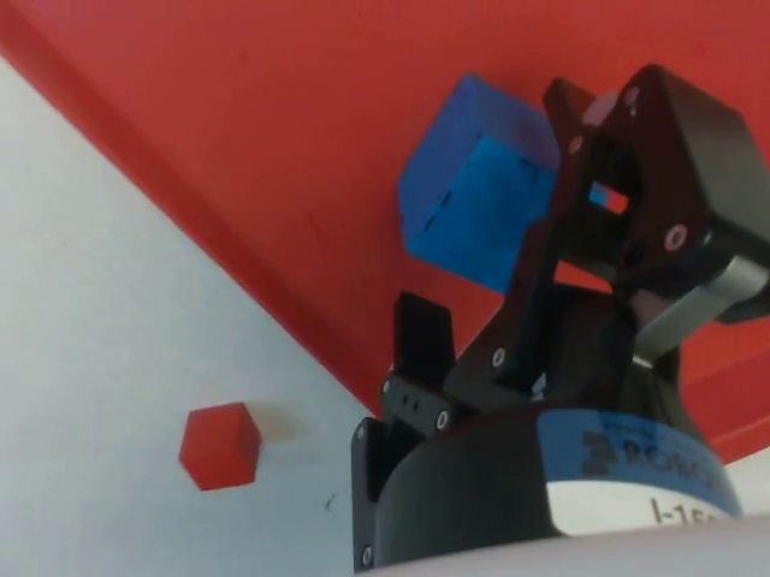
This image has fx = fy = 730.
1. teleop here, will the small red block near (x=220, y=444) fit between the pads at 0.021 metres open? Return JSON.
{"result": false}
